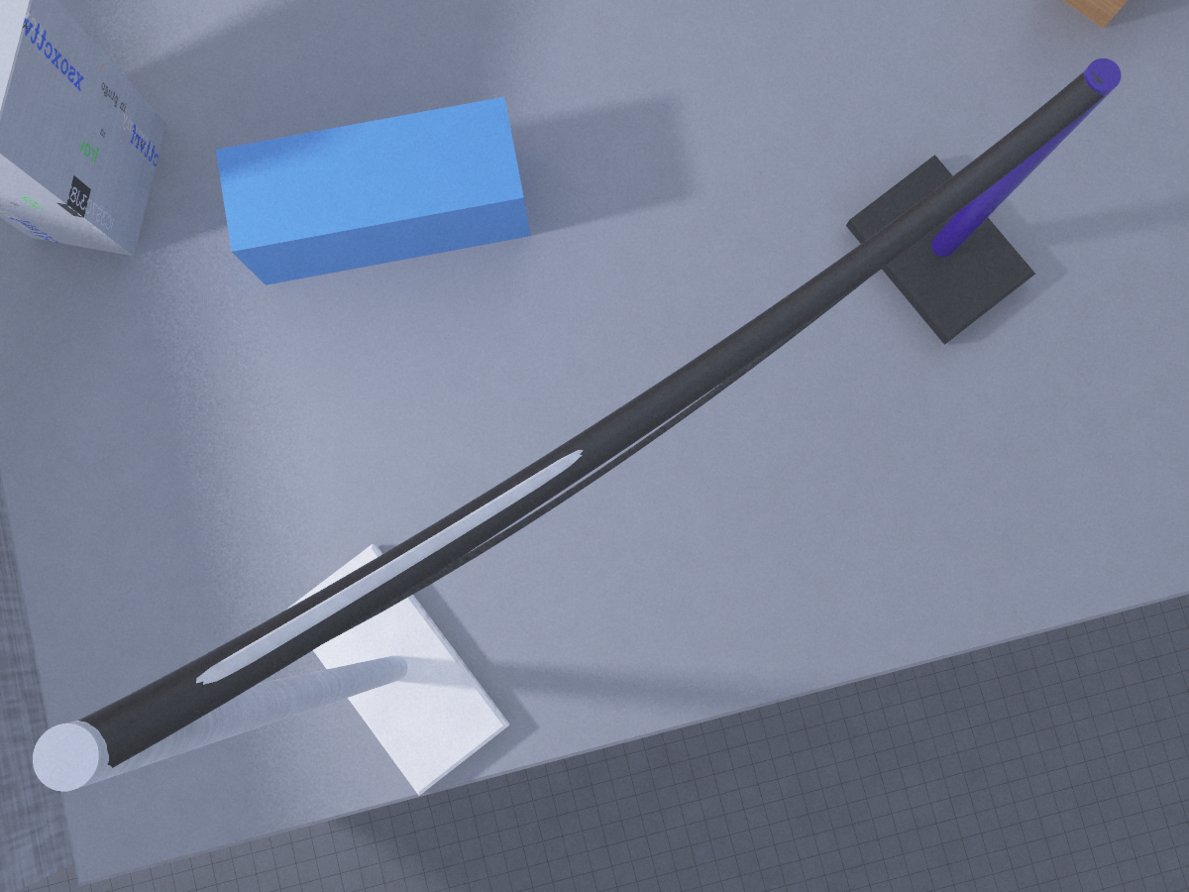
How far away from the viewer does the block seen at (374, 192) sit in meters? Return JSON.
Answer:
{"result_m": 0.665}
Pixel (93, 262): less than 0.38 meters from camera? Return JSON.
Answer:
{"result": false}
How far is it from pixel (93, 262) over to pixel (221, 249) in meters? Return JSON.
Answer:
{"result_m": 0.077}
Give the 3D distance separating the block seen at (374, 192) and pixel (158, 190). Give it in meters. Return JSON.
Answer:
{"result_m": 0.162}
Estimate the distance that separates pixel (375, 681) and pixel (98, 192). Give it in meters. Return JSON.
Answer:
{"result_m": 0.316}
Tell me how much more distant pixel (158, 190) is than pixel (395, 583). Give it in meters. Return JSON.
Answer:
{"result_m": 0.390}
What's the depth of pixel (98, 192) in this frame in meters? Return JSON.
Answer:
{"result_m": 0.671}
